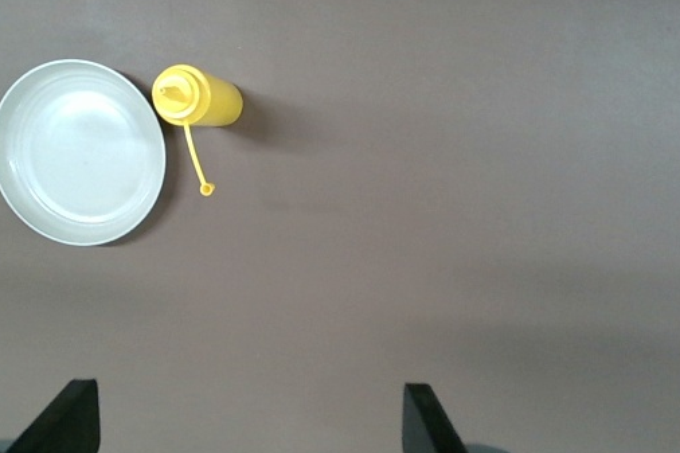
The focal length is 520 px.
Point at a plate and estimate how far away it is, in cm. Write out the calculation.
Location: (78, 155)
Opposite edges: (77, 61), (77, 245)
Apparent span = 245 - 61 = 184 px
True span ~ 19.8 cm
Distance from the camera = focal length * true span / apparent span = 520 * 19.8 / 184 = 56.0 cm
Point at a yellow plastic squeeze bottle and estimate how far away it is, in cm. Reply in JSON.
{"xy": [188, 96], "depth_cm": 40.7}
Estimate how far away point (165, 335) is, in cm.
59.9
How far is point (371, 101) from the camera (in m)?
0.531
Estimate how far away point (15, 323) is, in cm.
62.1
